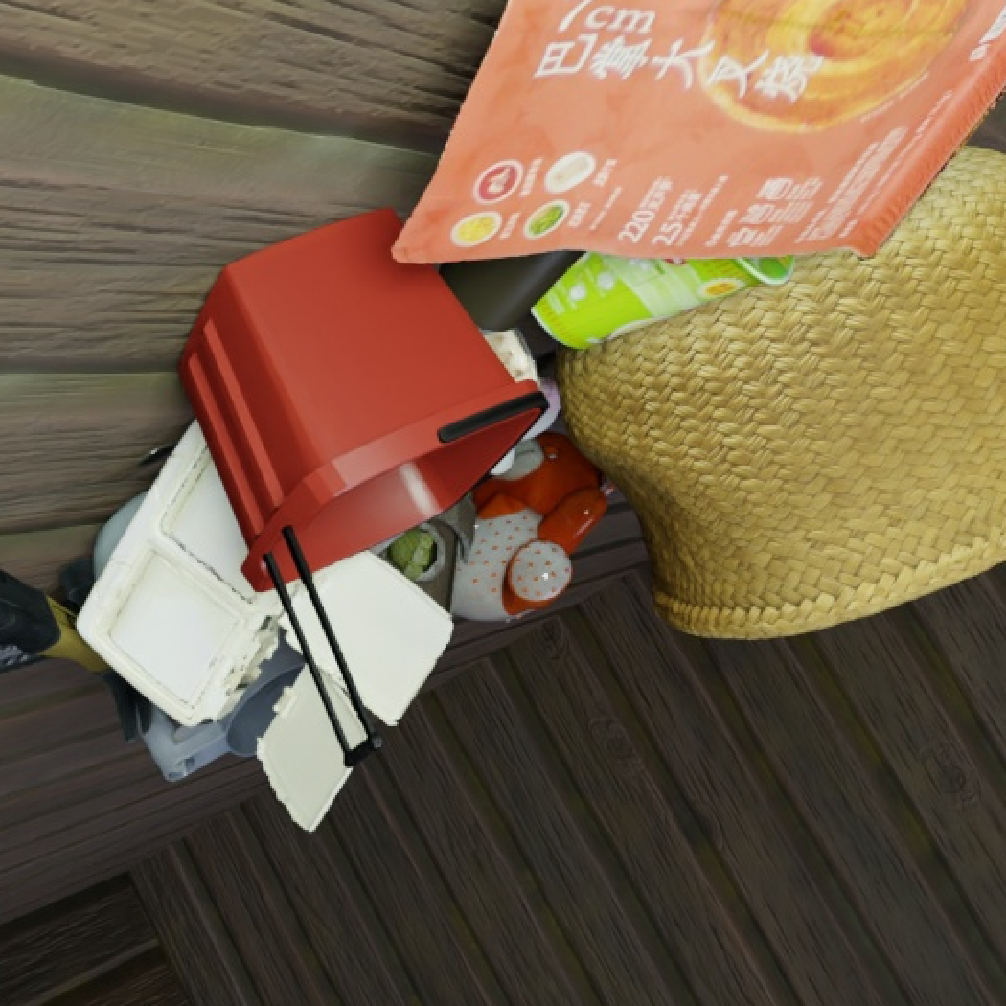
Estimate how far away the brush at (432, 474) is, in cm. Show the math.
Edges: (449, 323), (284, 603)
True size across the view ≈ 18.2 cm
Size in the image = √((449 − 284)² + (603 − 323)²) = 325 px
Focal length ≈ 1760 px
Distance = focal length × true size ÷ size in the image = 1760 × 18.2 ÷ 325 = 98.6 cm
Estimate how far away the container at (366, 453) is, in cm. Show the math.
Edges: (391, 211), (349, 765)
True size across the view ≈ 23.9 cm
Size in the image = √((391 − 349)² + (765 − 211)²) = 556 px
Distance = focal length × true size ÷ size in the image = 1760 × 23.9 ÷ 556 = 75.7 cm
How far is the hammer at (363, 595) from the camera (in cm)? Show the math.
Edges: (123, 538), (414, 698)
True size across the view ≈ 25.0 cm
Size in the image = √((414 − 123)² + (698 − 538)²) = 332 px
Distance = focal length × true size ÷ size in the image = 1760 × 25.0 ÷ 332 = 132.5 cm
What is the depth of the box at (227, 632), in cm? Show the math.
Edges: (120, 510), (395, 723)
True size across the view ≈ 17.5 cm
Size in the image = √((395 − 120)² + (723 − 510)²) = 348 px
Distance = focal length × true size ÷ size in the image = 1760 × 17.5 ÷ 348 = 88.5 cm
